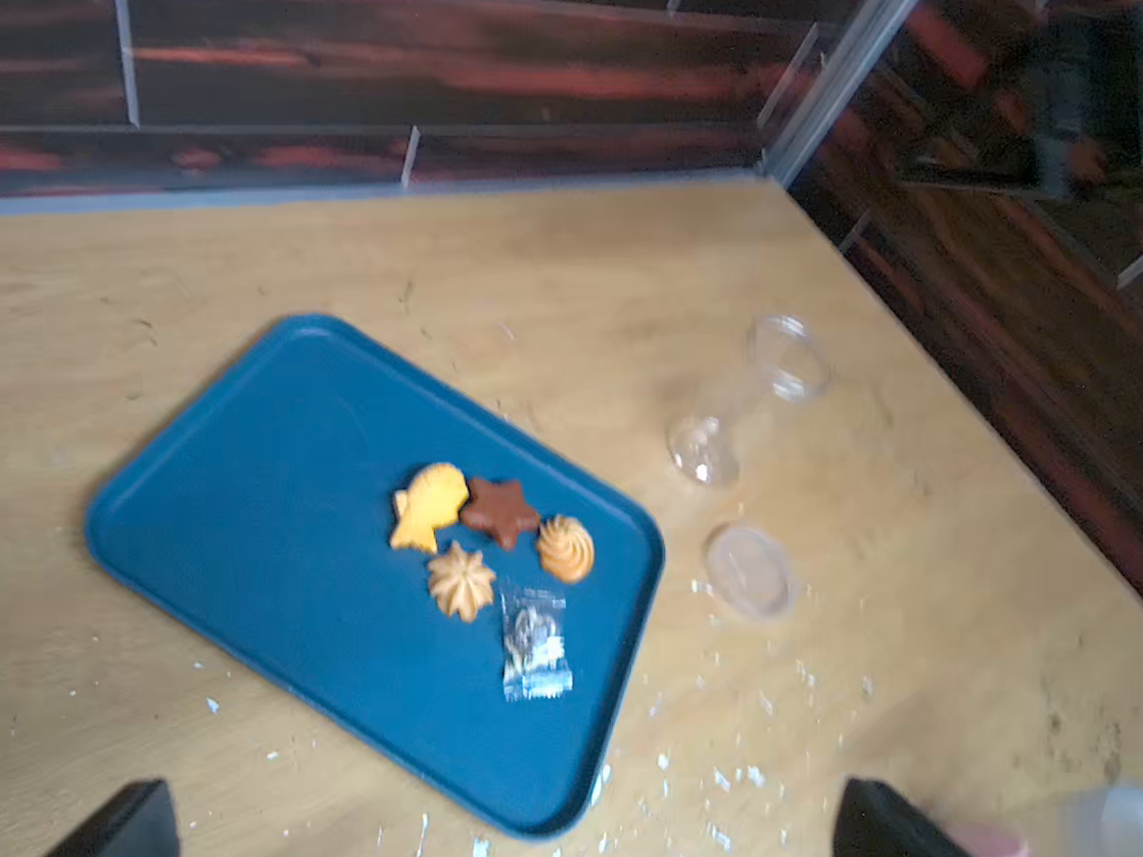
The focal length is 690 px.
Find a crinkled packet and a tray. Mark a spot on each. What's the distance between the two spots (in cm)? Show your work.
Crinkled packet: at (532, 610), depth ≈ 41.1 cm
Tray: at (239, 525), depth ≈ 40.0 cm
Offset across the image ≈ 17.8 cm
Depth offset = 41.1 - 40.0 = 1.1 cm
Total distance = sqrt(offset across the image^2 + depth offset^2) = sqrt(17.8^2 + 1.1^2) = 17.8 cm
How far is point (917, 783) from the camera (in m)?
0.445
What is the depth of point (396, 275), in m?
0.567
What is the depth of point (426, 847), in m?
0.339
